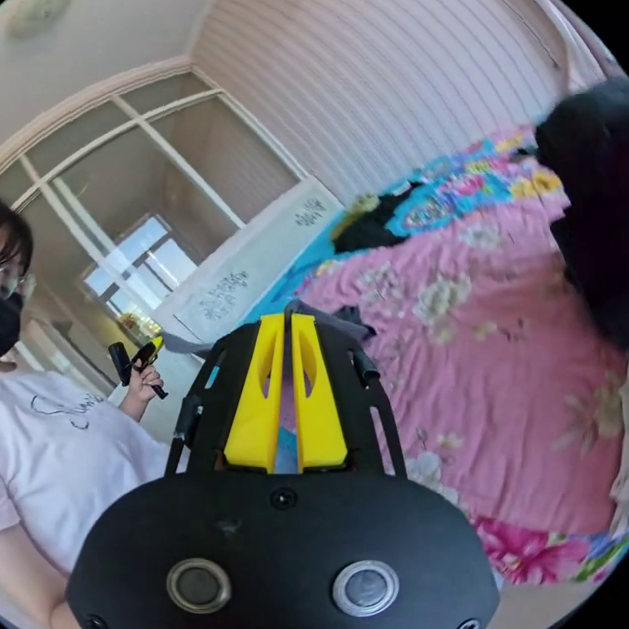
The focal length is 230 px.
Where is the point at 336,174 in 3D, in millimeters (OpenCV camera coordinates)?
(247, -1376, 2074)

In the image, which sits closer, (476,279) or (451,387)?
(451,387)

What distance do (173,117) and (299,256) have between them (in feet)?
6.067

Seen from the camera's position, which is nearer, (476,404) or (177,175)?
(476,404)

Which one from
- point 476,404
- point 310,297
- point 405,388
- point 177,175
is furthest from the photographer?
point 177,175

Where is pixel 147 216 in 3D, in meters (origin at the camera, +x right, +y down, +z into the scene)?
(-1.317, -0.799, 1.469)

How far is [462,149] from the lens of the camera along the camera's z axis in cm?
130.4

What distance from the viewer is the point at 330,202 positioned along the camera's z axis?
2.202 meters

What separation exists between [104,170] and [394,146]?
94.07 inches

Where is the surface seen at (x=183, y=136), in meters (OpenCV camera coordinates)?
(-1.164, -1.672, 1.574)

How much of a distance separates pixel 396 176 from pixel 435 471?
215.1 centimetres

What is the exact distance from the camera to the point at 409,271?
0.778 meters

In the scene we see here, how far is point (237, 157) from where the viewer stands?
6.280 feet

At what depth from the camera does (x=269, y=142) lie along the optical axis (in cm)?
203.7

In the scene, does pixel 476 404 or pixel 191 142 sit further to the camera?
pixel 191 142

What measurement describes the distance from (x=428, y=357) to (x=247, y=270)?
4.821 feet

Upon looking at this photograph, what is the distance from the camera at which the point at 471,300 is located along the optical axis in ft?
1.688

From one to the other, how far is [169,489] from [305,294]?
124.9 centimetres

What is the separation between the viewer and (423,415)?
407 mm

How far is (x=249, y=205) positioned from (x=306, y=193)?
0.570m

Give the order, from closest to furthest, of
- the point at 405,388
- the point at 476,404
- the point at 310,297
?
the point at 476,404
the point at 405,388
the point at 310,297

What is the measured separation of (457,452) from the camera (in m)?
0.312

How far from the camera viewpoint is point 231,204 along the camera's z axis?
1812 mm
